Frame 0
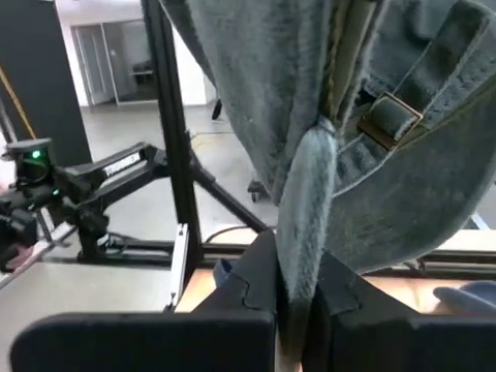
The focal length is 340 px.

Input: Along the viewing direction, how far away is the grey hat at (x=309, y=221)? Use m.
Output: 0.07 m
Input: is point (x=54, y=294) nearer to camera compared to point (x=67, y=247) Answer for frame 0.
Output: Yes
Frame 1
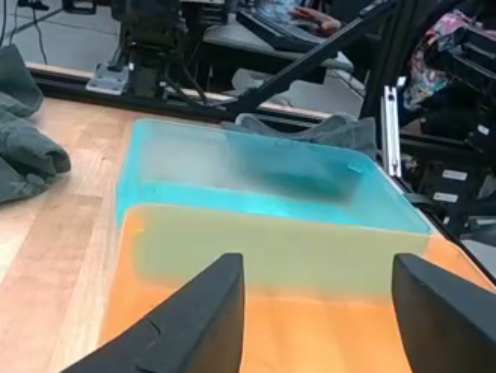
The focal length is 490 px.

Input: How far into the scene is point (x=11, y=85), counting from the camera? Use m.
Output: 0.63 m
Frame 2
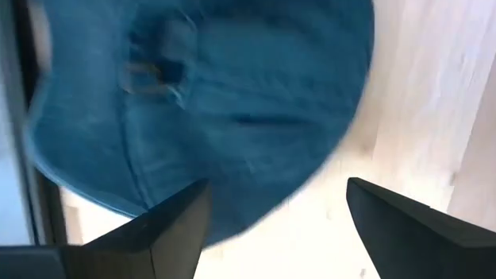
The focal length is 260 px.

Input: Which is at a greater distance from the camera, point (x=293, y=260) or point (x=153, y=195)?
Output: Point (x=293, y=260)
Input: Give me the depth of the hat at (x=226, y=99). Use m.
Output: 0.16 m
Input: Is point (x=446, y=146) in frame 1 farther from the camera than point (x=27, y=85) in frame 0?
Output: No
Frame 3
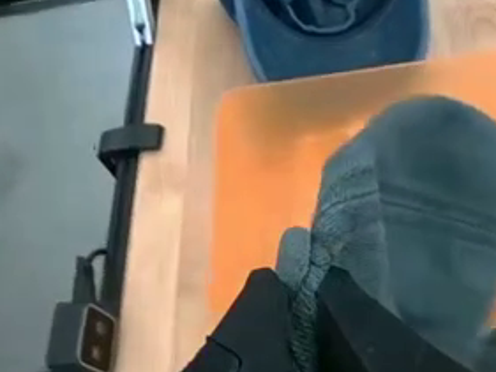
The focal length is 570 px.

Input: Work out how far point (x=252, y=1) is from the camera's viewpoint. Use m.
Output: 0.50 m
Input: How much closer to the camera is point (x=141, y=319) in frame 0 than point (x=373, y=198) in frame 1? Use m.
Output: 0.45 m
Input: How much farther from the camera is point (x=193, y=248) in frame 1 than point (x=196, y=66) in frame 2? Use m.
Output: 0.21 m
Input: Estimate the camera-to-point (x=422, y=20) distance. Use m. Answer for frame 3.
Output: 0.47 m
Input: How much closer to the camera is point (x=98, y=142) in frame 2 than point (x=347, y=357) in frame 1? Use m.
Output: 0.17 m
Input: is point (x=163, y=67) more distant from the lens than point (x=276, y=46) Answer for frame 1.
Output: No
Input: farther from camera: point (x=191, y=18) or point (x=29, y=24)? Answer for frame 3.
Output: Point (x=29, y=24)
